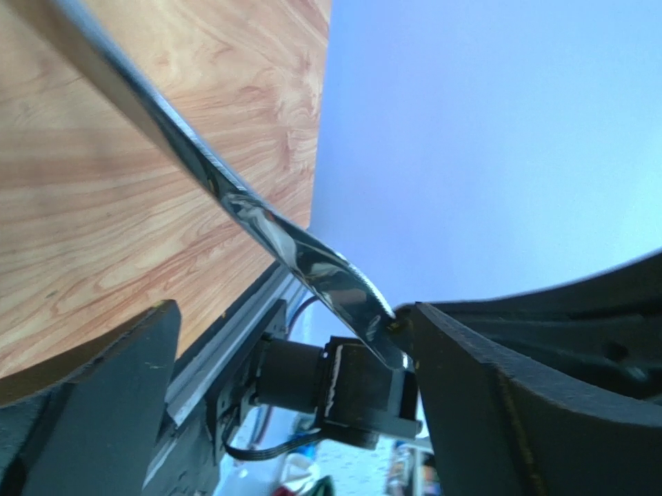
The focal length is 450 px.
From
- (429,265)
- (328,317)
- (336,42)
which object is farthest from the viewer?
(328,317)

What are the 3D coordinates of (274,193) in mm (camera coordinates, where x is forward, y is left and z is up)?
(435, 56, 53)

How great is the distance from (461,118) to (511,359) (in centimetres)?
56.1

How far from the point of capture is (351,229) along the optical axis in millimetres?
683

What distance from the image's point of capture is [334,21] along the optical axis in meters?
0.589

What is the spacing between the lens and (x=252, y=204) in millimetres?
146

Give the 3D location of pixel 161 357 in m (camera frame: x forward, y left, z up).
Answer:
(0.125, 0.049, -0.032)

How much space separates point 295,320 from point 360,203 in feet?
0.660

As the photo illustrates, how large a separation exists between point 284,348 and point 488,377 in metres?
0.338

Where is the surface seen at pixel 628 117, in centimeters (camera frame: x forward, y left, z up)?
(57.8, -36.4, 16.1)

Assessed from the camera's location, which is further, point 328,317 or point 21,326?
point 328,317

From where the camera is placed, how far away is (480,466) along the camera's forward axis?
92 millimetres

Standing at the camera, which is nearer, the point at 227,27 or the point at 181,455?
the point at 227,27

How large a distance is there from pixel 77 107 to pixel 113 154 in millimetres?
28

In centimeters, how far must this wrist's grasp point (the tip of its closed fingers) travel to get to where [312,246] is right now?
2.3

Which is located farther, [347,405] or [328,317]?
[328,317]

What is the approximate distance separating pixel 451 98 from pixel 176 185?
464 millimetres

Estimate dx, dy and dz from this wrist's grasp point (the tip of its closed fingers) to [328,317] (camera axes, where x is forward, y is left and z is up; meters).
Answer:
(0.590, -0.007, -0.095)

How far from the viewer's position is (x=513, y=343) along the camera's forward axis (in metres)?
0.179

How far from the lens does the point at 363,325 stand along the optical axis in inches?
7.14

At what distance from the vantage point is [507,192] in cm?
62.9

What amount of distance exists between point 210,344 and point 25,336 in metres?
0.188

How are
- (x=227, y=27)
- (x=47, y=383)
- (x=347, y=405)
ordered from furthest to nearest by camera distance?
(x=347, y=405) > (x=227, y=27) > (x=47, y=383)

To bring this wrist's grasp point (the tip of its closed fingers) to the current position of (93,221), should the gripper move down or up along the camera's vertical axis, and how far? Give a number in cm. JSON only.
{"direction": "up", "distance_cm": 3.1}

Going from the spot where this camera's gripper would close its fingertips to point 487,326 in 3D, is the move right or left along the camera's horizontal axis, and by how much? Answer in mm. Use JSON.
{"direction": "right", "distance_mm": 75}

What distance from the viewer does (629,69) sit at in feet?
1.840

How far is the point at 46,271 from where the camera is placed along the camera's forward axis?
0.491 feet
